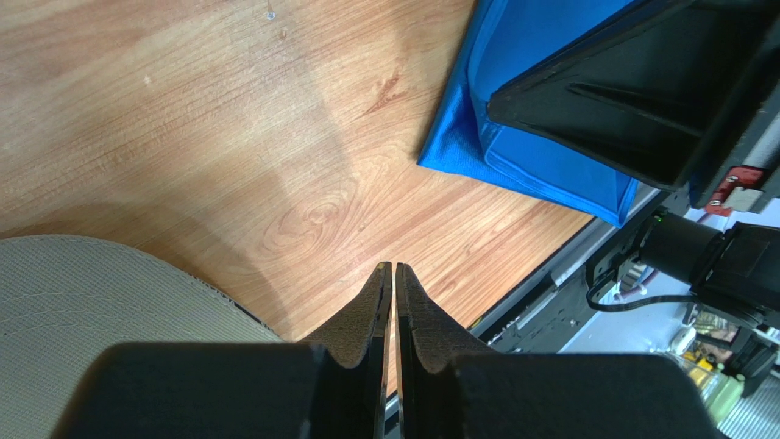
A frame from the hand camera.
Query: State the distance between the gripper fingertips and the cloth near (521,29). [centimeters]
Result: 15.4
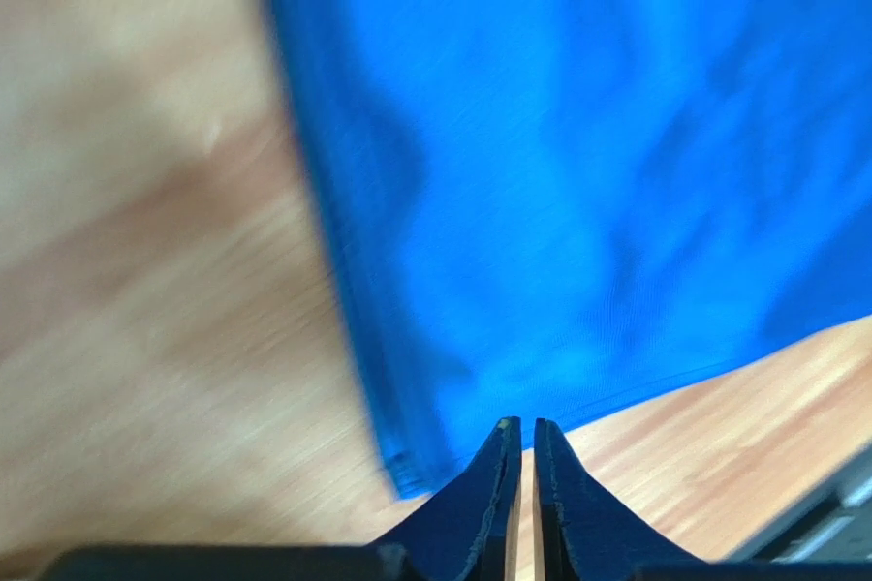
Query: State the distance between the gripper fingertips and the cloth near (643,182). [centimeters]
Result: 7.5
